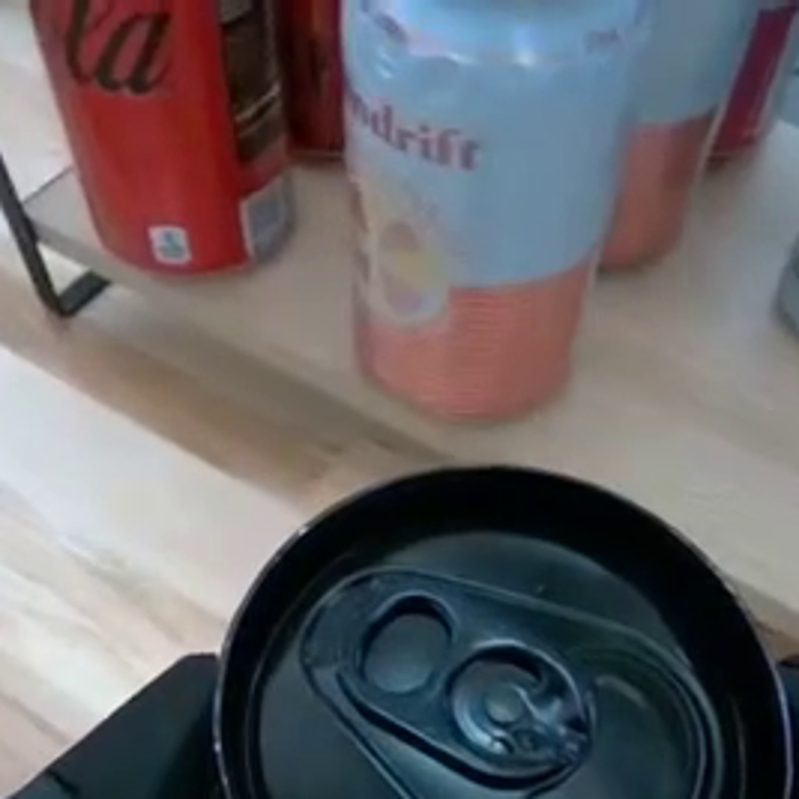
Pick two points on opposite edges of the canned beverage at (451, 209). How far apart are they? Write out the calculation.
Real size ~ 5.9 cm
Edge pixels: (354, 209), (608, 209)
Size in the image = 608 - 354 = 254 px
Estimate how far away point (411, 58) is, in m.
0.19
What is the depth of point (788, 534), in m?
0.26
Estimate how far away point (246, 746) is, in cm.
9.2
